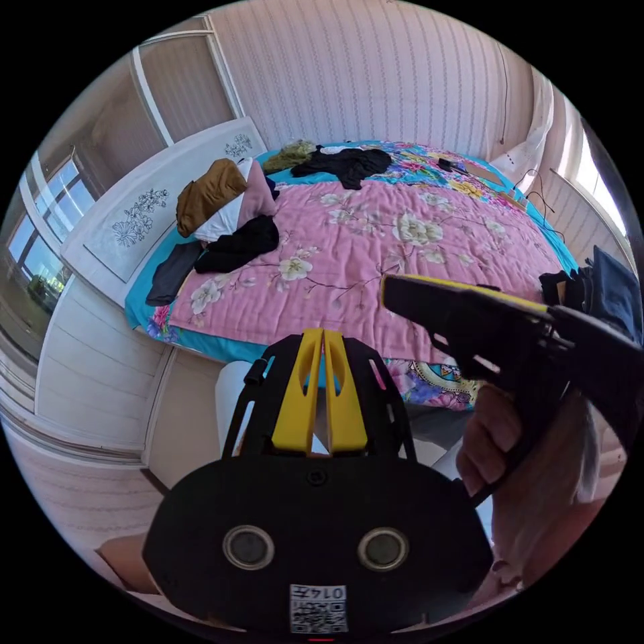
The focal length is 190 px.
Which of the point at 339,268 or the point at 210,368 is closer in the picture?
the point at 339,268

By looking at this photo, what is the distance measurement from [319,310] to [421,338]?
252 mm

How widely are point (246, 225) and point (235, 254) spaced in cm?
15.5

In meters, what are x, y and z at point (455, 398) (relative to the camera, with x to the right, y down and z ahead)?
(0.320, 0.171, 0.384)

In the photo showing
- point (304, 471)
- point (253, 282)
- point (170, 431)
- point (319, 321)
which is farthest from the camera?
point (170, 431)

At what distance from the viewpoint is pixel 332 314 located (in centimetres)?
45.7

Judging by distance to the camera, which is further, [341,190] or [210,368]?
[210,368]

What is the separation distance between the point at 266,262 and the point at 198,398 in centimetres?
108.4

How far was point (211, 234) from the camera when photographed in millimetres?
638

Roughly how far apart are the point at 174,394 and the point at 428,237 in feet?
5.78

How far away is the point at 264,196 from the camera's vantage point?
63.4 cm

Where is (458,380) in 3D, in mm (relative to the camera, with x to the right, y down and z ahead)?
(308, 119, 366)

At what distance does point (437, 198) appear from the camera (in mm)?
635

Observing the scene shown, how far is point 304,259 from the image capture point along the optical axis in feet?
1.81

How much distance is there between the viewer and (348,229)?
2.004 feet

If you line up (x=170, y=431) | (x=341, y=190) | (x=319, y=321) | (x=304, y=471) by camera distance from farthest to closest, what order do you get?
(x=170, y=431) → (x=341, y=190) → (x=319, y=321) → (x=304, y=471)

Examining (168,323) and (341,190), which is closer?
(168,323)

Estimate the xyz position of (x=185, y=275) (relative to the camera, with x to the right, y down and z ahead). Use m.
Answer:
(-0.605, -0.229, 0.662)

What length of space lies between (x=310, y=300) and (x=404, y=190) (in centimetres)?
72.1

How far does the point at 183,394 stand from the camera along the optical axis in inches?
42.57

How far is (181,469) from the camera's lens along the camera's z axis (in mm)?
843

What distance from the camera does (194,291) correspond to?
1.914 feet

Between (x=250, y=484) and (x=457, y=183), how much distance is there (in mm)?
1344
